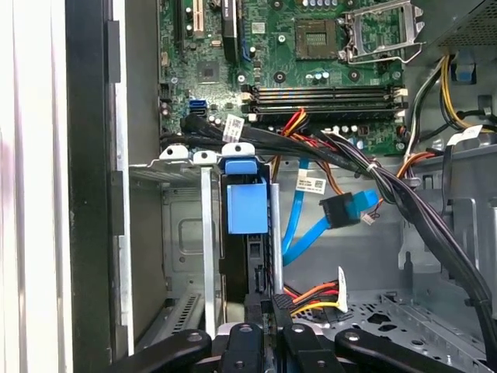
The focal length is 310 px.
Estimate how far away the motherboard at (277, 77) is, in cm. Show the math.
True span ~ 24.3 cm
Opposite edges: (159, 77), (402, 77)
Span in the image = 402 - 159 = 243 px
Depth = focal length * true span / span in the image = 310 * 24.3 / 243 = 31.0 cm
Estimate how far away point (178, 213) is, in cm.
31.6
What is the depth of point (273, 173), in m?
0.257
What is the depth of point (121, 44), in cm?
15.5
